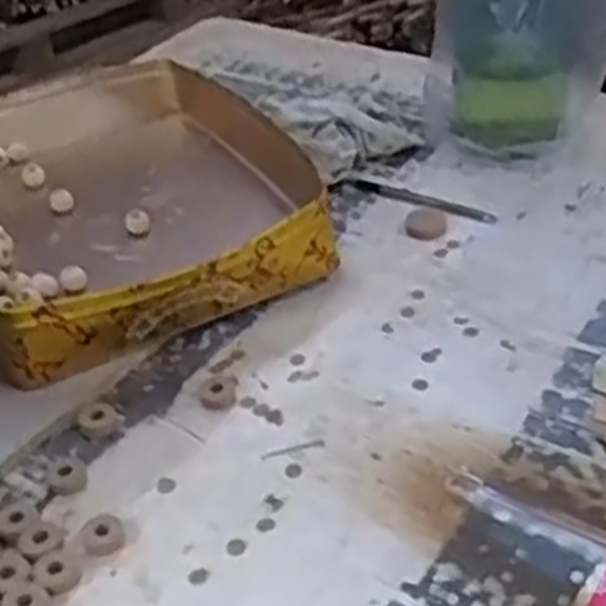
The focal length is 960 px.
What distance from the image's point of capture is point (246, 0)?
1.765 meters

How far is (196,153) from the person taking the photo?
3.042 ft

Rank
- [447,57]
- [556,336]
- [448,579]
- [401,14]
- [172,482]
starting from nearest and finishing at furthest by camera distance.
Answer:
[448,579] → [172,482] → [556,336] → [447,57] → [401,14]

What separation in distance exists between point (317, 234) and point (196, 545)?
0.266m

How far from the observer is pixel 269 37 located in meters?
1.143

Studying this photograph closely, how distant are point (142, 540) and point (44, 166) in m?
0.456

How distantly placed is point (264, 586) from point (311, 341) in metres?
0.212

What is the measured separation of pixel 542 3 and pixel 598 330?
29.1 cm

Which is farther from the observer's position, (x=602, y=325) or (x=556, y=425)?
(x=602, y=325)

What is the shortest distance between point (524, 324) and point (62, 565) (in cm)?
36.0

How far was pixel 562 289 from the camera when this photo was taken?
2.385 feet

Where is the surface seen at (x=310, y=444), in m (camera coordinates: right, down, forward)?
(0.005, 0.092, 0.624)

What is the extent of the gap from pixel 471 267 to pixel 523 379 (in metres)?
0.137

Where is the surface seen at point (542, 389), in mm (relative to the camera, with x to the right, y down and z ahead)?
(162, 58, 642)

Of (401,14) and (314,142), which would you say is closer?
(314,142)

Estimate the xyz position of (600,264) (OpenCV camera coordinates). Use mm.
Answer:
(232, -30, 742)

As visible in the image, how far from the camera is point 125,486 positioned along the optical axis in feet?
1.981

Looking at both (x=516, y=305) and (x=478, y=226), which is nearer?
(x=516, y=305)

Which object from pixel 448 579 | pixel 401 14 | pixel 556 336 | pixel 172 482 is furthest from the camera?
pixel 401 14

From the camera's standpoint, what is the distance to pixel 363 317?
72.1cm

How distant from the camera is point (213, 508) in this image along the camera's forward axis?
1.923 ft

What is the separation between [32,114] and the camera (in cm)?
97.2

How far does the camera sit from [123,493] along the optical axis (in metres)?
0.598
